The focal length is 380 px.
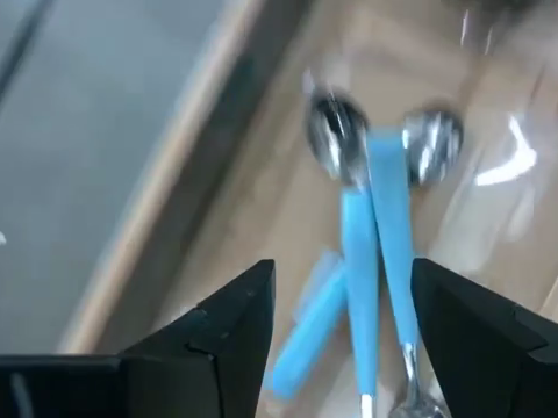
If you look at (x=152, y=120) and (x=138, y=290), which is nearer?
(x=138, y=290)

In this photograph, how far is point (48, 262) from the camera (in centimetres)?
21.9

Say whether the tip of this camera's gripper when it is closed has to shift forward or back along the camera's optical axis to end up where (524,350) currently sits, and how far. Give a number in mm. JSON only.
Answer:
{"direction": "back", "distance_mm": 52}

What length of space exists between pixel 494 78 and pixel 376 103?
55 millimetres

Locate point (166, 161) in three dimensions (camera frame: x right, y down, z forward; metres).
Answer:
(-0.053, -0.022, 0.184)

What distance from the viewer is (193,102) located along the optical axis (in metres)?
0.187

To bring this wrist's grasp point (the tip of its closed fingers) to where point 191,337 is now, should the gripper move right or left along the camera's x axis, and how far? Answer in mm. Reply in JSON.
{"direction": "left", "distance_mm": 35}

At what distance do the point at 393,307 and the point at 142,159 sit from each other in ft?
0.481

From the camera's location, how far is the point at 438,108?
0.168 m

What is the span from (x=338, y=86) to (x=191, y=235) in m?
0.102

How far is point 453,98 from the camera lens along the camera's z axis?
0.551 ft

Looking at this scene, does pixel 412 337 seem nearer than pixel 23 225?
Yes

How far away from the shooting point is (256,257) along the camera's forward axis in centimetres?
18.4

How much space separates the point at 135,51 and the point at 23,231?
121 millimetres

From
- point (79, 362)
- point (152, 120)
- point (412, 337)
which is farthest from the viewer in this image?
point (152, 120)

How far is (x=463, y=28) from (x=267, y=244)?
0.454ft

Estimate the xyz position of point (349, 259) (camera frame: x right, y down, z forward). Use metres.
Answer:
(0.031, 0.022, 0.160)

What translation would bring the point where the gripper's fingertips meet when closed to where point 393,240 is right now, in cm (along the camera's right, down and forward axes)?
(2.8, -0.7, 4.5)

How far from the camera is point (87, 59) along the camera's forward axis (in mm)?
226

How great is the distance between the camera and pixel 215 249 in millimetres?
189

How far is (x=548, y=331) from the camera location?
0.060m

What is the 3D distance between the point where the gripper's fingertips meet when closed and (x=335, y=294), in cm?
6.2

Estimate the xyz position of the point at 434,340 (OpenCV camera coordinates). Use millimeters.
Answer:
(38, 32, 87)

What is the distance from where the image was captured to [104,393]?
0.037 meters

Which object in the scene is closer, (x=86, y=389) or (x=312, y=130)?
(x=86, y=389)

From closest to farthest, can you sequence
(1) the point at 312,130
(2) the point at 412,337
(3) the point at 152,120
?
(2) the point at 412,337 < (1) the point at 312,130 < (3) the point at 152,120

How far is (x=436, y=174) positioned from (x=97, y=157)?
0.585 ft
